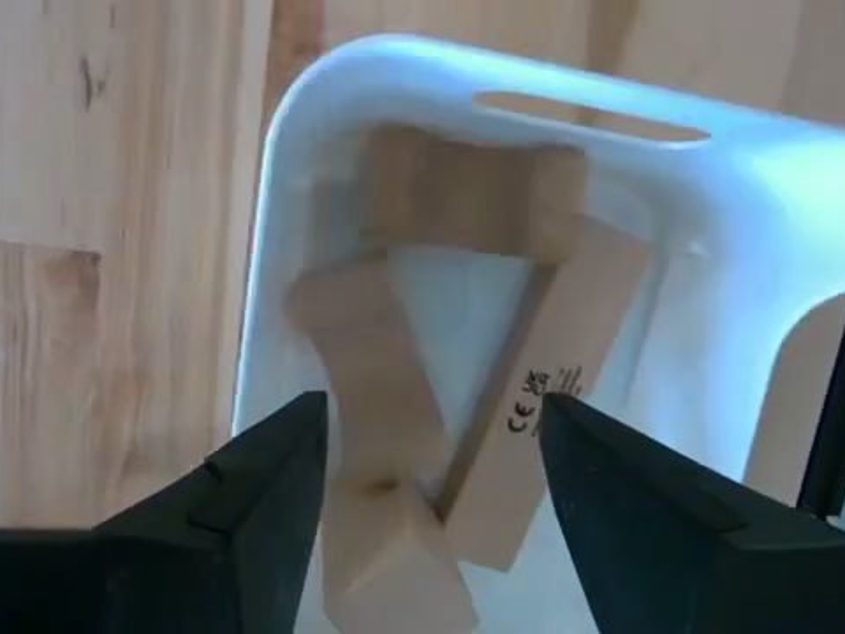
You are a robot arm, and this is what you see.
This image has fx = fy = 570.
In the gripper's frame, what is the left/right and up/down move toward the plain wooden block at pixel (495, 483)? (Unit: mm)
right: 25 and down: 63
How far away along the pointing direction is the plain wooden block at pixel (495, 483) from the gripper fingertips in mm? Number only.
67
